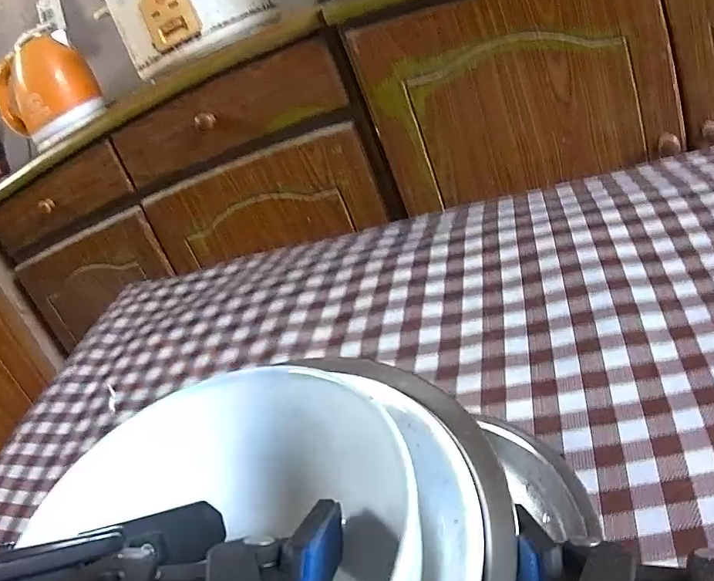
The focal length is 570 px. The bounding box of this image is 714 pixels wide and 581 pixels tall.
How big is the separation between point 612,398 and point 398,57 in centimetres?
49.9

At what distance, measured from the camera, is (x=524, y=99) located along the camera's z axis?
24.81 inches

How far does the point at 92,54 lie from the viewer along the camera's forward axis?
1242 mm

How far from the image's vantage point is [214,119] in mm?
754

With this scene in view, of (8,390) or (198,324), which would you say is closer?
(198,324)

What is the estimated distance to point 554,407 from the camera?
0.304 m

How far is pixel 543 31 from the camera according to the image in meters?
0.583

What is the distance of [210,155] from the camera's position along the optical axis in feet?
2.580

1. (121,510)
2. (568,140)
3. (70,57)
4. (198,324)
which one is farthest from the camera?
(70,57)

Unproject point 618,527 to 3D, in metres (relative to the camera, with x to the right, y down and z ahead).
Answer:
(0.117, 0.104, 0.222)

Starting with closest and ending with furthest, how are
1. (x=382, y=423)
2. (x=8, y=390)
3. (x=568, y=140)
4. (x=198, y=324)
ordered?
(x=382, y=423) < (x=198, y=324) < (x=568, y=140) < (x=8, y=390)

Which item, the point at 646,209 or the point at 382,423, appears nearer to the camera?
the point at 382,423

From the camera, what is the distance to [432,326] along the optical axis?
1.363 ft

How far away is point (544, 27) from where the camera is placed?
58.0 centimetres

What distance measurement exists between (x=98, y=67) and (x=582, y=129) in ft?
3.825

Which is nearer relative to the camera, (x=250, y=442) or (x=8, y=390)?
(x=250, y=442)

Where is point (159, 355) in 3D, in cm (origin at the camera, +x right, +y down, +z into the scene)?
(-19.9, 6.0, 55.2)

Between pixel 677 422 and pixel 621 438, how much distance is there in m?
0.032

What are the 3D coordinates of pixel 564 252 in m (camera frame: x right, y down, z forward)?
(0.160, -0.032, 0.429)

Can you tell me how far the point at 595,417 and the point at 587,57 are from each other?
18.48 inches

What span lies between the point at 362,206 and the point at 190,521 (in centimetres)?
66.9

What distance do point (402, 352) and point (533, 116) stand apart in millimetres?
387

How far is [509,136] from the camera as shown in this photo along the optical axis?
660 millimetres
